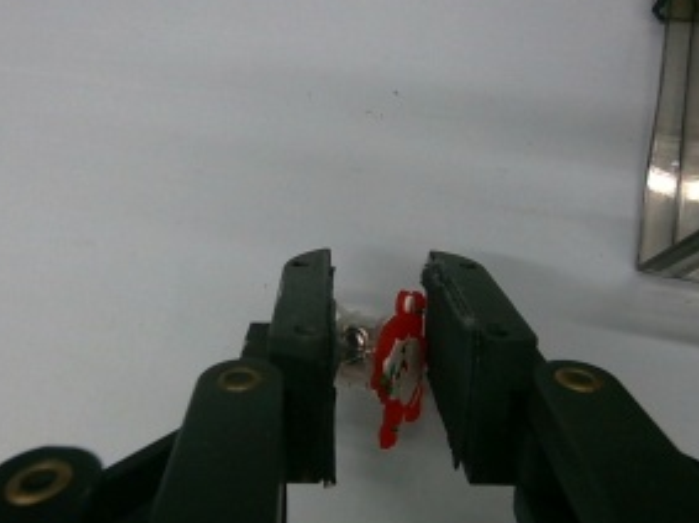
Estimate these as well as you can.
1. What's the depth of the spot at pixel (366, 92) in this frame?
It's roughly 140 mm from the lens.
2. What is the distance between the camera and the spot at pixel (492, 489)?
110 mm, roughly.
3. From the camera, how far is the spot at pixel (339, 156)?
About 136 mm.
4. The spot at pixel (3, 146) — depth?
152 mm.
5. Which of the spot at pixel (33, 6) and the spot at pixel (277, 131) is at the greater distance from the camera?
I'd go with the spot at pixel (33, 6).
6. How far off is the spot at pixel (309, 8) from whoever took this picture?
Roughly 150 mm.
